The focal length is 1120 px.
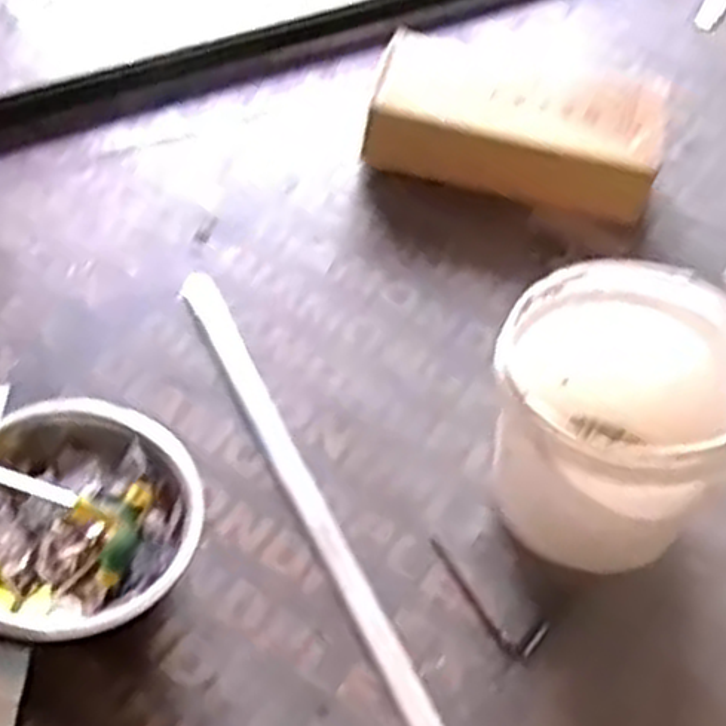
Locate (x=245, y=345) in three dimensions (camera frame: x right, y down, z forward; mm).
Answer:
(-95, -14, 895)

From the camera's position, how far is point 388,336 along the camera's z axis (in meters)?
0.933

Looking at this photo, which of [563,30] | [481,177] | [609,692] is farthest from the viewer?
[563,30]

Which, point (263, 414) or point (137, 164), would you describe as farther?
point (137, 164)

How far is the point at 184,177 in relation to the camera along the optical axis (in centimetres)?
102.6

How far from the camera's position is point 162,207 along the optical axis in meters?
0.997

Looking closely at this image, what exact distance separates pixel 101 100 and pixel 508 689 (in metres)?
0.676

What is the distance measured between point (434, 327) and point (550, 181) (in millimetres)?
182

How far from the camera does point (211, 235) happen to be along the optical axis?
3.224 ft

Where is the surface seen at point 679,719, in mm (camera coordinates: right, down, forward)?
(200, 228, 737)

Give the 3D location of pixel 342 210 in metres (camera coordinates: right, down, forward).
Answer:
(-0.021, -0.137, 1.016)

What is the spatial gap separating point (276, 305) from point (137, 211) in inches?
6.53

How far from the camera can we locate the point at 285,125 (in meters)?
1.099

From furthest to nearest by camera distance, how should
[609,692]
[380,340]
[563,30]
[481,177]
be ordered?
[563,30]
[481,177]
[380,340]
[609,692]

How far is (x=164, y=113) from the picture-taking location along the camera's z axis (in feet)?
3.581

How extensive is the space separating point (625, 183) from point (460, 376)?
0.800ft

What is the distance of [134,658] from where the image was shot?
0.709 m

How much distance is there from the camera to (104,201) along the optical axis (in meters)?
0.990

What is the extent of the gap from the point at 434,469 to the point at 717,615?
8.47 inches

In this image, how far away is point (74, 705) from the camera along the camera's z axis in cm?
68.4

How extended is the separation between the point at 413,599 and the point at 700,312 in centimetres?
26.6

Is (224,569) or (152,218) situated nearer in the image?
(224,569)

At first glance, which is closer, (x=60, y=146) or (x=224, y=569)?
(x=224, y=569)
